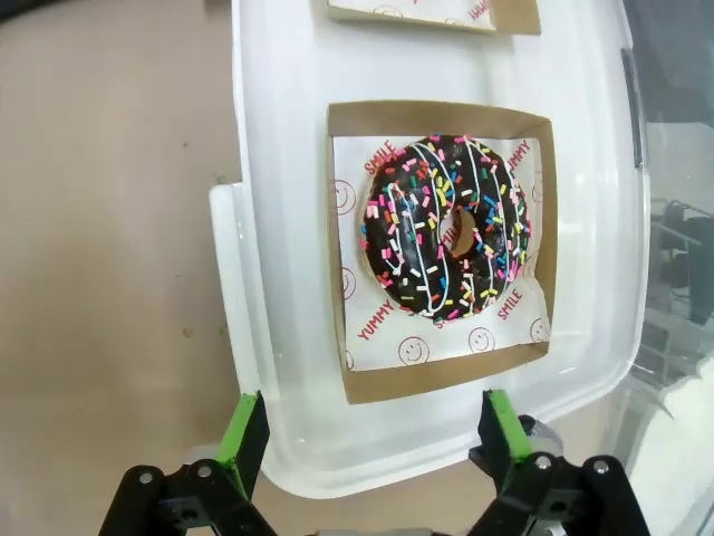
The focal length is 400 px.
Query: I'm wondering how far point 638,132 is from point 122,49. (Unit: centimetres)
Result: About 35.2 cm apart.
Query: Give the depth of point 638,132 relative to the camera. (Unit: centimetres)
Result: Point 638,132 sits about 24.6 cm away.
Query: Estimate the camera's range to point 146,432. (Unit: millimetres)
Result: Roughly 198 mm.
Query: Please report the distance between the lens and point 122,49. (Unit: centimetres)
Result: The depth is 16.0 cm.
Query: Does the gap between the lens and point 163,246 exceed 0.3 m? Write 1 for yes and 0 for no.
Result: 0
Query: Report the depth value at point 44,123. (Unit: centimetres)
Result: I'd estimate 15.4 cm.
